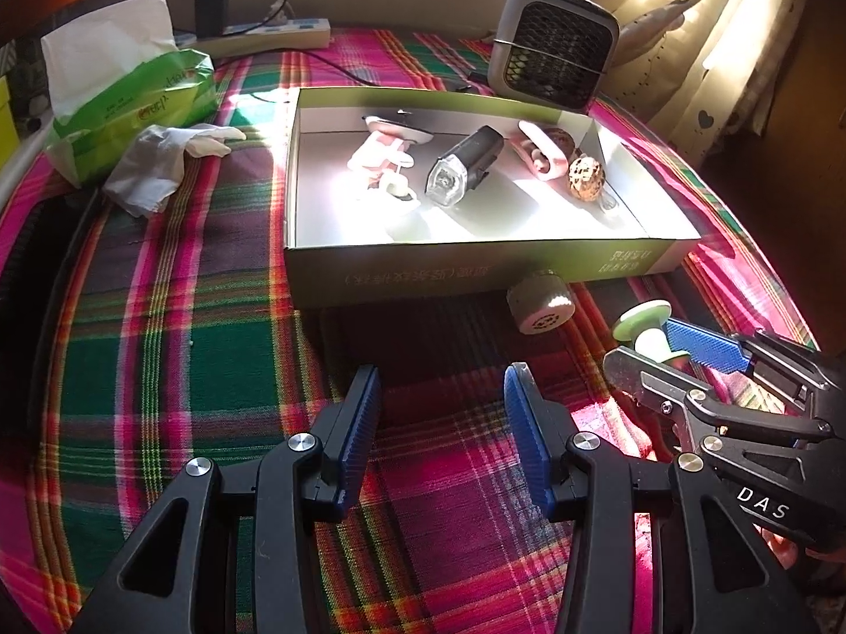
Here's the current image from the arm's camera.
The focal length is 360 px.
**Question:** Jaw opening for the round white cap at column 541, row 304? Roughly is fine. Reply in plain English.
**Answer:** 27 mm, roughly.

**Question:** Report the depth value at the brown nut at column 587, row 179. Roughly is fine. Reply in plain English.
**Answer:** Its depth is about 220 mm.

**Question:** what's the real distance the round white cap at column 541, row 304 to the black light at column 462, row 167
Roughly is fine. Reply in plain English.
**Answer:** It comes to 86 mm.

